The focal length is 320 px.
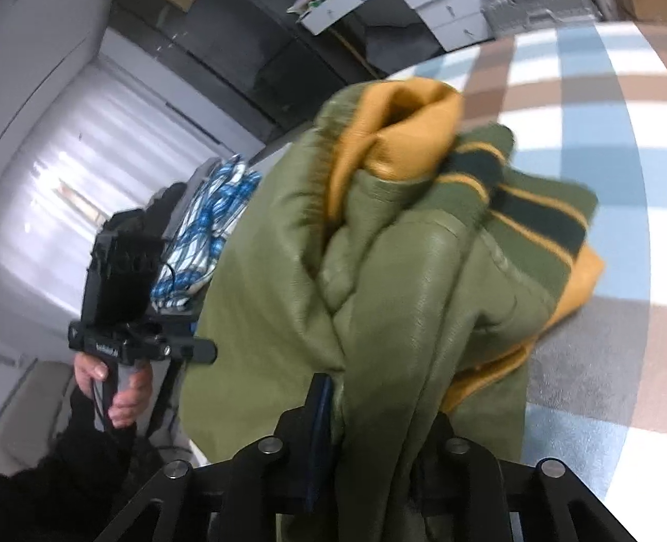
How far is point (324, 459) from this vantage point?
81mm

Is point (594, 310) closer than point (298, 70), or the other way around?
point (594, 310)

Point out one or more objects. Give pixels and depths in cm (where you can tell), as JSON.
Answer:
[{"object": "jacket", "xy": [397, 272], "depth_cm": 8.7}, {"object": "black sleeve", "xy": [20, 499]}, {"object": "checked cloth", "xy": [666, 159]}]

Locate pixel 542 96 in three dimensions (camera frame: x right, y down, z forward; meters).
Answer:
(0.181, -0.163, 0.208)

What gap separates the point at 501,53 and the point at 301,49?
6.069 ft

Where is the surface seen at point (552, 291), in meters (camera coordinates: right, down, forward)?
(0.075, 0.006, 0.091)

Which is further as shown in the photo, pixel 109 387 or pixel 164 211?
pixel 164 211

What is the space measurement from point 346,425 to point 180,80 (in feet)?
10.94

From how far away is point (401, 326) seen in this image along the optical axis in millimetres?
82

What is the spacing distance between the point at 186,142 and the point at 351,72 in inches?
76.35

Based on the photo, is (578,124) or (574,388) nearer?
(574,388)

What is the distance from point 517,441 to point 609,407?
0.152ft

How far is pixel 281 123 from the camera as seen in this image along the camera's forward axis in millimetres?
2553

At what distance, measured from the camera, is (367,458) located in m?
0.08

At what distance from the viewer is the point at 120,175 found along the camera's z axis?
2554mm

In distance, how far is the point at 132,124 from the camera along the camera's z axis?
8.173 ft

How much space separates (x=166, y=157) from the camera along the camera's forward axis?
109.77 inches

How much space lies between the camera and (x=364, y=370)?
92mm
